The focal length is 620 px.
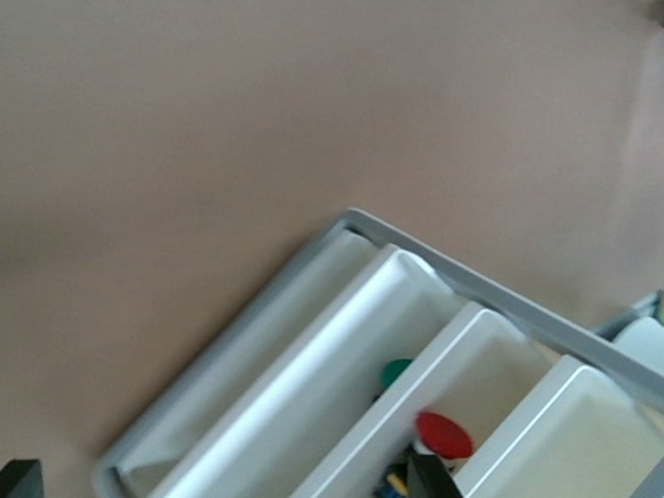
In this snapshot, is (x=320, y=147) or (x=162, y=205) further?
(x=320, y=147)

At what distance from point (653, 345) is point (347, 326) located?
623mm

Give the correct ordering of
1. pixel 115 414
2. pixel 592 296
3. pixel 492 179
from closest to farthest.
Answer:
pixel 115 414, pixel 492 179, pixel 592 296

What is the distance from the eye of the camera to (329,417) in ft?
1.493

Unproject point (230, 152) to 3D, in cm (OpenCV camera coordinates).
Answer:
(-7.0, -6.6, 41.8)

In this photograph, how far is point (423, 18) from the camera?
0.471m

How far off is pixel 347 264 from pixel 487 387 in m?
0.137

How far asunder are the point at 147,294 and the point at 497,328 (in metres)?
0.234

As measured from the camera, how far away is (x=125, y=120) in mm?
364

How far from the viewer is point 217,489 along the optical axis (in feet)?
1.353

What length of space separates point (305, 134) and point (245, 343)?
0.162 metres

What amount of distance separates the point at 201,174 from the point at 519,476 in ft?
0.864

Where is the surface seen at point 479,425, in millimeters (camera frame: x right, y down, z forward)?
(93, 112, 406)

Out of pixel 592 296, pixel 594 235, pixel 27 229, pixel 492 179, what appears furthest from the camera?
pixel 592 296

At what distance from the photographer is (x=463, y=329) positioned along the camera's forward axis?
38.3cm

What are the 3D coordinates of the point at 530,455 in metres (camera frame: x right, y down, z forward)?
(0.105, 0.111, 0.345)

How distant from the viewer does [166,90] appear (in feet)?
1.221

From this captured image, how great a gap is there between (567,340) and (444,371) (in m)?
0.074

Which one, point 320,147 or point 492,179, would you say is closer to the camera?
point 320,147

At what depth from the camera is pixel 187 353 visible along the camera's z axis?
46.7cm

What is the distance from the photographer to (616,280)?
84.7cm

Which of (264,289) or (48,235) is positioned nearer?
(48,235)

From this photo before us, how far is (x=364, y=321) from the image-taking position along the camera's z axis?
435mm
